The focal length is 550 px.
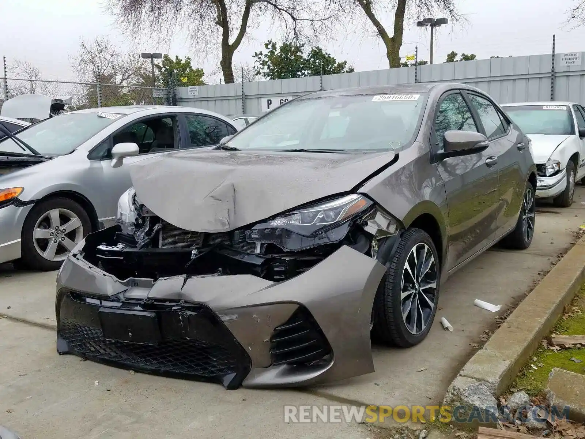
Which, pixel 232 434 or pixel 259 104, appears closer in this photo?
pixel 232 434

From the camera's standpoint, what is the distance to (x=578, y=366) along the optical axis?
119 inches

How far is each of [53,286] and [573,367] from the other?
3.93 m

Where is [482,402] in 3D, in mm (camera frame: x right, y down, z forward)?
(853, 825, 2477)

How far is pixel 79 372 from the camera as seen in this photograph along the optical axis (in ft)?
9.87

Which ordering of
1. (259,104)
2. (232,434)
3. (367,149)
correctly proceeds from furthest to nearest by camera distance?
(259,104) → (367,149) → (232,434)

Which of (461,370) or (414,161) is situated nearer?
(461,370)

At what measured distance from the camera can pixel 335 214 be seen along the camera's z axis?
2.71 meters

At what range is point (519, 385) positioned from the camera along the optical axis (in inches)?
110

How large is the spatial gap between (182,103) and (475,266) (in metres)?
16.8

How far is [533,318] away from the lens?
3.37 meters

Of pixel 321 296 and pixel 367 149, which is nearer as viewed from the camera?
pixel 321 296

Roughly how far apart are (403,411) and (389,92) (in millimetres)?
2387

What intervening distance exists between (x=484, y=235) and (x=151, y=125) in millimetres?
3714

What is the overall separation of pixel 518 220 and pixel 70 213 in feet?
14.1

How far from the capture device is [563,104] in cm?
912

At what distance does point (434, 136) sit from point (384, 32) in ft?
57.7

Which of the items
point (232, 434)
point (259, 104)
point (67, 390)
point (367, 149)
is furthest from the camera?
point (259, 104)

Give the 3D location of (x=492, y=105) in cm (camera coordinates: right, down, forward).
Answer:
(183, -104, 504)

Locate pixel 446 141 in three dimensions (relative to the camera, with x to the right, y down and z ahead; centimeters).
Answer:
(98, -50, 350)

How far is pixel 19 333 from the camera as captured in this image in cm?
365

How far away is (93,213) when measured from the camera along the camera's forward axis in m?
5.41

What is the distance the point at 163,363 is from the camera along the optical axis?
2.78 meters
